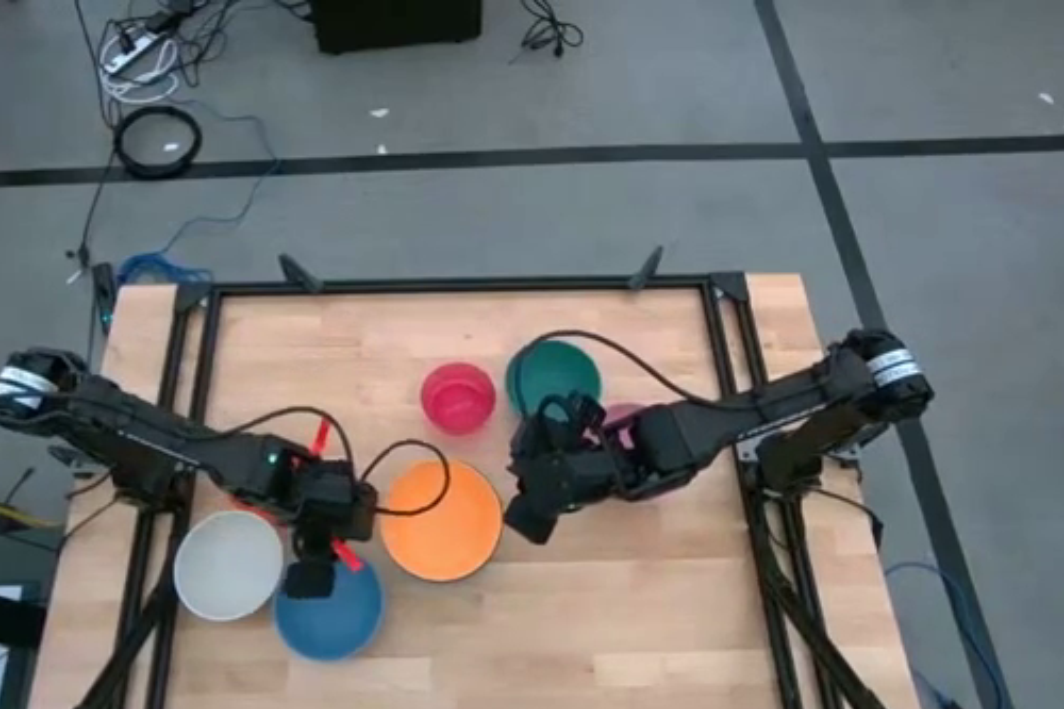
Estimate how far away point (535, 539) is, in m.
0.772
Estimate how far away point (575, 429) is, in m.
0.812
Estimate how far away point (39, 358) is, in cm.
70.2
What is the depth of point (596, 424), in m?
0.818
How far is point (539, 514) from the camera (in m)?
0.769
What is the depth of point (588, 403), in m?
0.810
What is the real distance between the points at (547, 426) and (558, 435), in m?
0.015
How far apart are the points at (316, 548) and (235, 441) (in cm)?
21.1
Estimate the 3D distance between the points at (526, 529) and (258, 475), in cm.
30.0
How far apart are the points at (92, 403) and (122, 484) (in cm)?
26.5
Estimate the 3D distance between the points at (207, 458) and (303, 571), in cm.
21.6
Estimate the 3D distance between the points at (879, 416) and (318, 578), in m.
0.647
